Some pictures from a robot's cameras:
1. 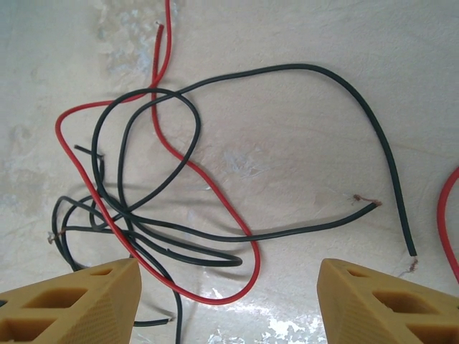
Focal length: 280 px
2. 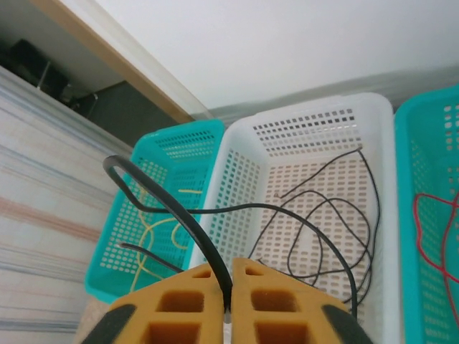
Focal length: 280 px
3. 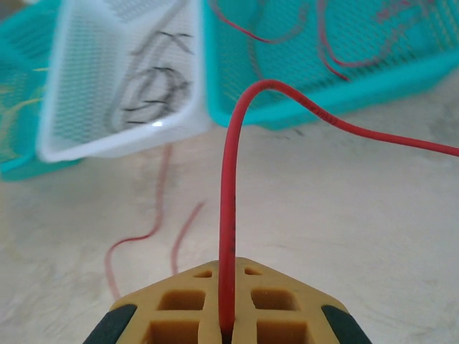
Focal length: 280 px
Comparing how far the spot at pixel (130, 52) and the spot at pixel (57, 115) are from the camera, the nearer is the spot at pixel (57, 115).
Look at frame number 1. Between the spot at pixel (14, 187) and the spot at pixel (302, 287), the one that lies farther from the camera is the spot at pixel (14, 187).
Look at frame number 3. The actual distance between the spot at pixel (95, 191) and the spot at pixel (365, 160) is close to forty-one centimetres.
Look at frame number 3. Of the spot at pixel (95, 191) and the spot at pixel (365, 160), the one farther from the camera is the spot at pixel (95, 191).
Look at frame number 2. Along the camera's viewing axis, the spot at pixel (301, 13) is thirty-nine centimetres out.
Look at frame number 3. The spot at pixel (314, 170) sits thirty-three centimetres from the camera.
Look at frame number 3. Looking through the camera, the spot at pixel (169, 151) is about forty-three centimetres away.
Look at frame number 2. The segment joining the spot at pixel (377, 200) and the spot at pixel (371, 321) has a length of fifteen centimetres.
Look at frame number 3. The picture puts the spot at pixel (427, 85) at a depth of twenty-eight centimetres.
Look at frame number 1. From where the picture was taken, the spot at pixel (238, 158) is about eighteen centimetres away.
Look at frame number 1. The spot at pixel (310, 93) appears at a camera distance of seventeen centimetres.
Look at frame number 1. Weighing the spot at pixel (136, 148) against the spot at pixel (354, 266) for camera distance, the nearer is the spot at pixel (354, 266).
